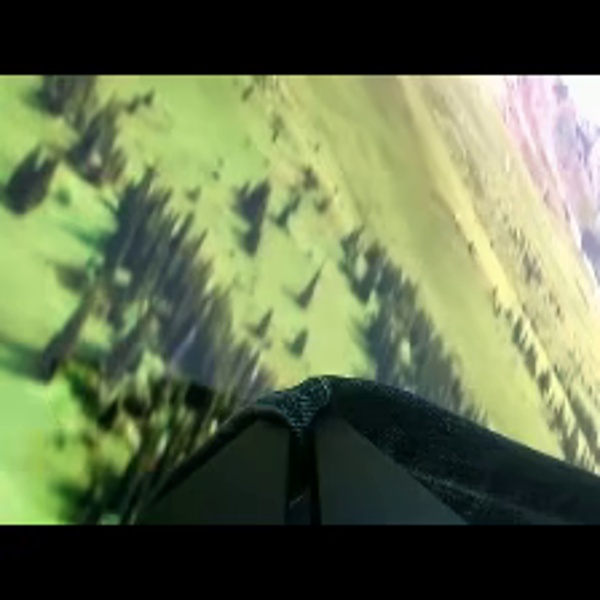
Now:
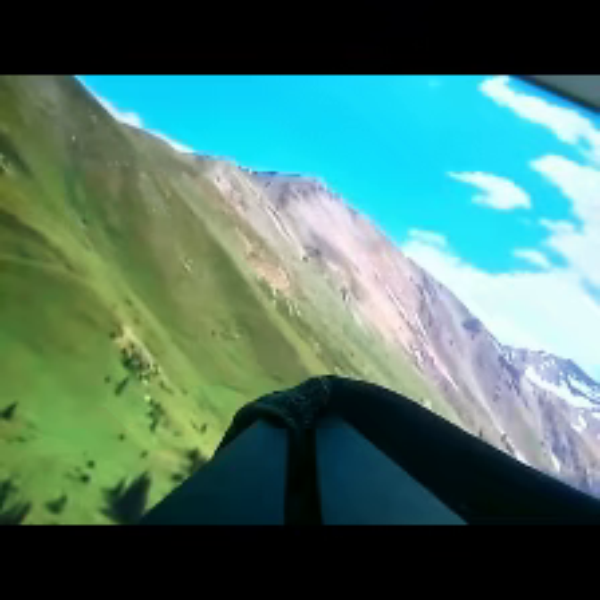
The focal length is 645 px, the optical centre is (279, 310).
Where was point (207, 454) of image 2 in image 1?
[318, 173]
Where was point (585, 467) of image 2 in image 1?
out of view
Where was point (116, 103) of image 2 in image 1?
out of view
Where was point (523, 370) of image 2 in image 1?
[594, 143]
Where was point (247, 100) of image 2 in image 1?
out of view
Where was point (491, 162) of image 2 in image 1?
out of view
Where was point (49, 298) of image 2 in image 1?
out of view
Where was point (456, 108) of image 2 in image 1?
out of view
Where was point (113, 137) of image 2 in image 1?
out of view
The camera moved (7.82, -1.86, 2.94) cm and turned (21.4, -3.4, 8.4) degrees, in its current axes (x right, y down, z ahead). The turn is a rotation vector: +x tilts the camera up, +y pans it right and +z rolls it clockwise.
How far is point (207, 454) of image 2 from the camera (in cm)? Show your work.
Same point in image 1: (318, 173)
Lens distortion: small
With the camera's turn undone = (318, 173) rotated by (-21.4, 3.4, -8.4) degrees = (354, 409)
Disparity in x = 354 - 207 = 147 px
Pixels from centre = 354 - 279 = 75 px
Depth = (focal length · move right - pixels from centre · move ahead) / disparity = (645 · 7.82 - 75 · 2.94) / 147 = (5043.9 - 220.5) / 147 = 4823.4 / 147 = 32.8 cm
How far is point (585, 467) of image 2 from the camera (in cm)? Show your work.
Same point in image 1: out of view, so can't triangulate
Estimated depth ≈ 39.0 cm
